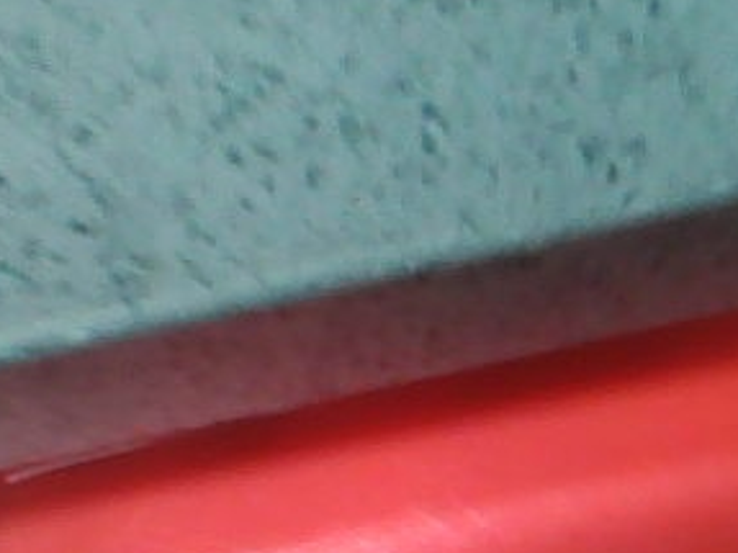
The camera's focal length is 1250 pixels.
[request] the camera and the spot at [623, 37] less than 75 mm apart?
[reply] no
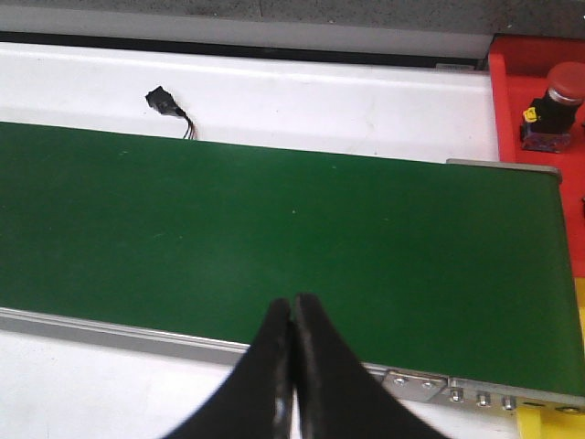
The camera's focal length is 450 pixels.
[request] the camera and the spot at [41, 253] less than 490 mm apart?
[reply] yes
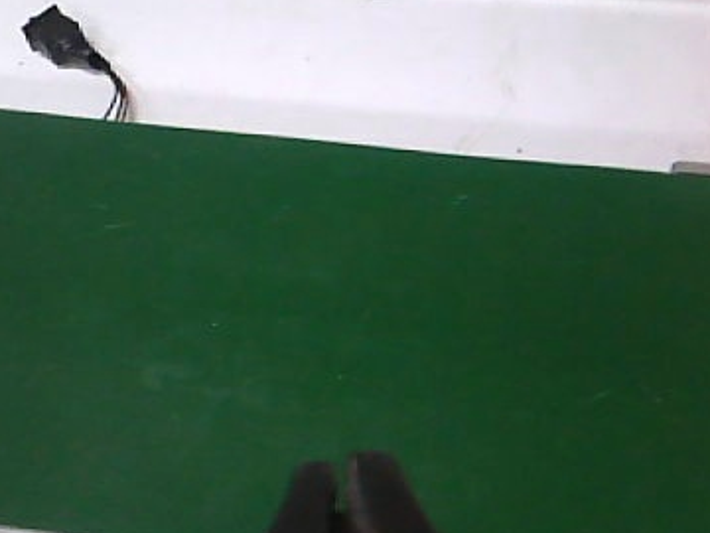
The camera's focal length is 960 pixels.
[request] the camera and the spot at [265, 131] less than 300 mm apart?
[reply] no
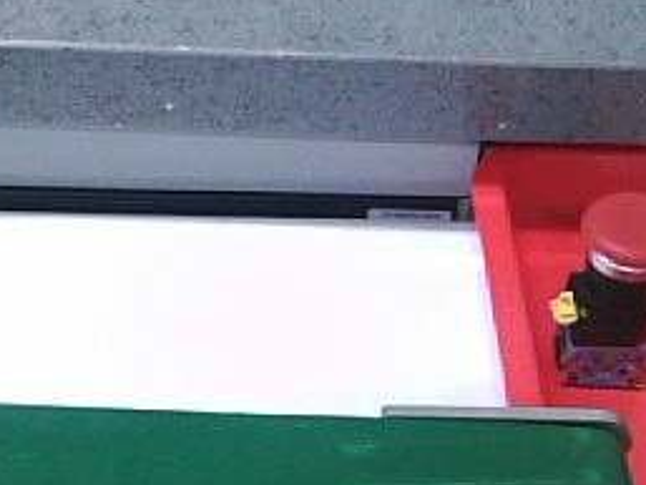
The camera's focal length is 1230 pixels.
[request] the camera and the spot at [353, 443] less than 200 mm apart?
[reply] no
